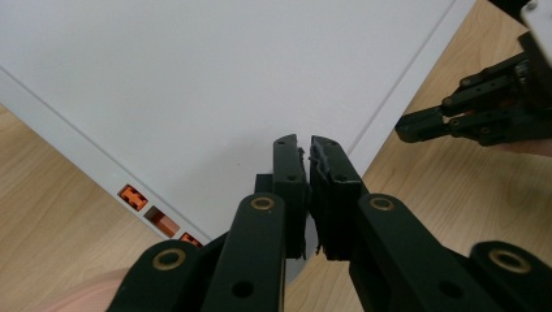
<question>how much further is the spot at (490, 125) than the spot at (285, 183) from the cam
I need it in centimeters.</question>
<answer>The spot at (490, 125) is 14.5 centimetres farther back.</answer>
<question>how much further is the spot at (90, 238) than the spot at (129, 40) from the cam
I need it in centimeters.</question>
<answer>The spot at (90, 238) is 12.4 centimetres farther back.</answer>
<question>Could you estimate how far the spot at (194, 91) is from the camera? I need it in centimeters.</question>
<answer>Roughly 11.8 centimetres from the viewpoint.</answer>
